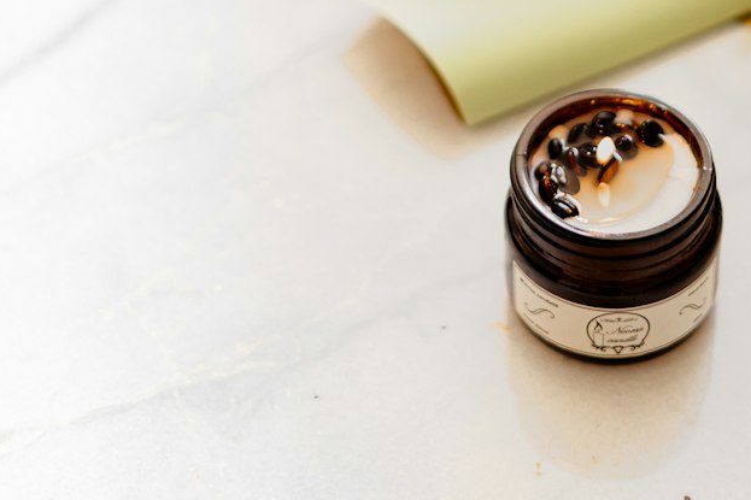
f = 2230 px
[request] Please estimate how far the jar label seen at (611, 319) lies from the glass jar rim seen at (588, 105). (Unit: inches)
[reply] 2.6 inches
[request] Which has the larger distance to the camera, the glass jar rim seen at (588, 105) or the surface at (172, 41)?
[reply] the surface at (172, 41)
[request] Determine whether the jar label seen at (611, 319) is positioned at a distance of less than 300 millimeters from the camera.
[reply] no
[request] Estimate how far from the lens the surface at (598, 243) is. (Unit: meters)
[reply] 0.632 meters
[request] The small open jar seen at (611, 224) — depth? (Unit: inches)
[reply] 25.4 inches
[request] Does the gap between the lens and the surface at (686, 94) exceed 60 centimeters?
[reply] yes
